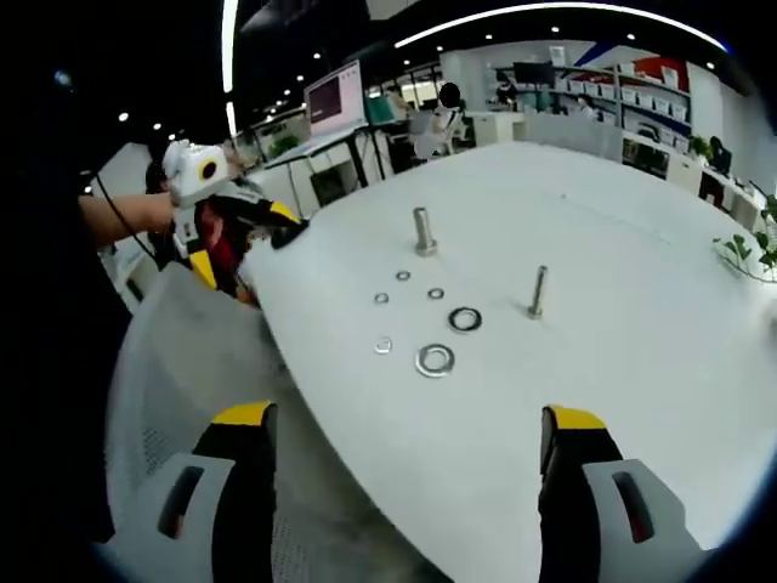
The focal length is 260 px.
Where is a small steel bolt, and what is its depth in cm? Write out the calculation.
Pixel: (427, 245)
Edge pixels: (423, 207), (426, 255)
Size in the image = √((426 − 423)² + (255 − 207)²) = 48 px
Real size ≈ 6.6 cm
Depth = focal length × real size / size in the image = 260 × 6.6 / 48 = 35.8 cm
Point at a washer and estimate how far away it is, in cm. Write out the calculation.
Pixel: (435, 349)
Edge pixels: (415, 360), (454, 360)
Size in the image = 454 − 415 = 39 px
Real size ≈ 3.7 cm
Depth = focal length × real size / size in the image = 260 × 3.7 / 39 = 24.7 cm
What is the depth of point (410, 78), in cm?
270.4
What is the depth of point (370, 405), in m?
0.216
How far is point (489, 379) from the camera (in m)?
0.209
